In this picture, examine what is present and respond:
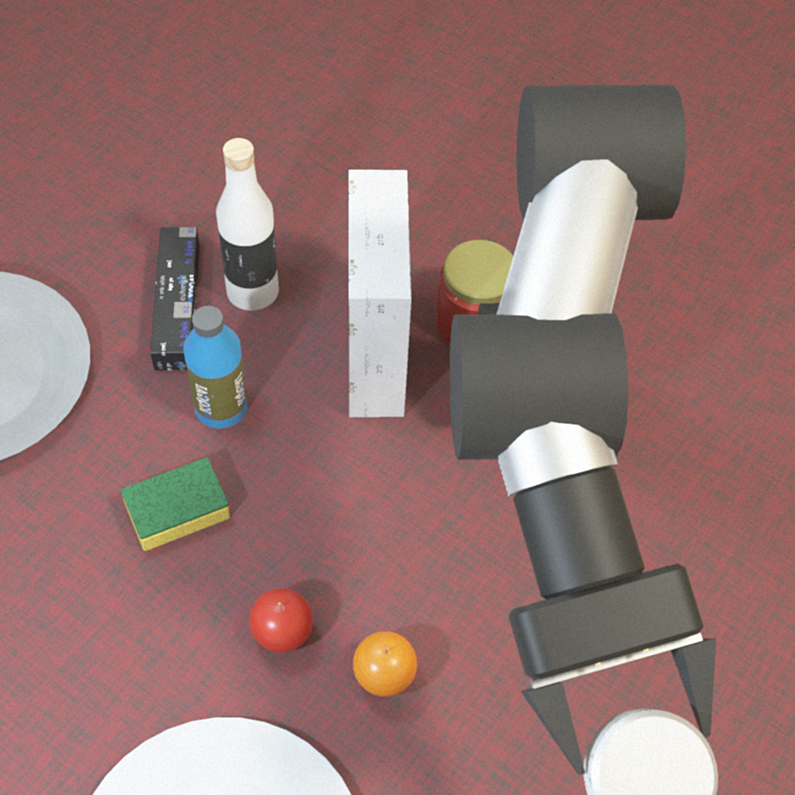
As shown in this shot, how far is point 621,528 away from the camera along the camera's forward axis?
88.7 cm

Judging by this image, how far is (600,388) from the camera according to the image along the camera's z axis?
2.896 ft

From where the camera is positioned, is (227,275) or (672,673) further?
(227,275)

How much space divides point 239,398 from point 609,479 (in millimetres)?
591

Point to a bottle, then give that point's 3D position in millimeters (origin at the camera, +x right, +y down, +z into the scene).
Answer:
(215, 370), at (-184, -28, 1327)

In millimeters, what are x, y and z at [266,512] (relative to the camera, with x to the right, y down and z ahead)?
(-136, 119, 1365)

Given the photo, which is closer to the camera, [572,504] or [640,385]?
[572,504]

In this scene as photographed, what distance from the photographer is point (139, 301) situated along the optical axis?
150.9cm

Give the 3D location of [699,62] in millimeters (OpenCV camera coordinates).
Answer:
(403, -447, 1754)

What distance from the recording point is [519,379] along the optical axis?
88.1 cm

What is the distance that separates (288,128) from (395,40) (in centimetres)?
21.5

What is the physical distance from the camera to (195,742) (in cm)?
121.8

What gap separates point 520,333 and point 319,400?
1.888ft

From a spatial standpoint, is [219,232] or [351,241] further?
[219,232]

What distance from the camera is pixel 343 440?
141.5 cm

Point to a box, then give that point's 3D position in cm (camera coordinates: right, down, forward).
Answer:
[378, 292], at (-1.8, -10.1, 125.9)

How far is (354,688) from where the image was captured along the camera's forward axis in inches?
49.75

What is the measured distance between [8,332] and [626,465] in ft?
2.299

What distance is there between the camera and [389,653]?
1225 mm
